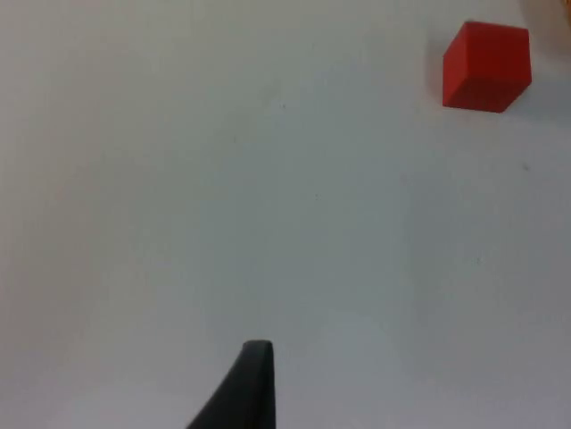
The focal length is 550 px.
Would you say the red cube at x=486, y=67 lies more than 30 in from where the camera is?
Nope.

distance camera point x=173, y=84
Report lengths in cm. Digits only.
43.4

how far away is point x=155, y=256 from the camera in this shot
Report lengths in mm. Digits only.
389

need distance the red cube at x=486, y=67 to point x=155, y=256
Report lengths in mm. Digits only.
278

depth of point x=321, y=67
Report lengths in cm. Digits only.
45.3

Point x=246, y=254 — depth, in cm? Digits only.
39.6

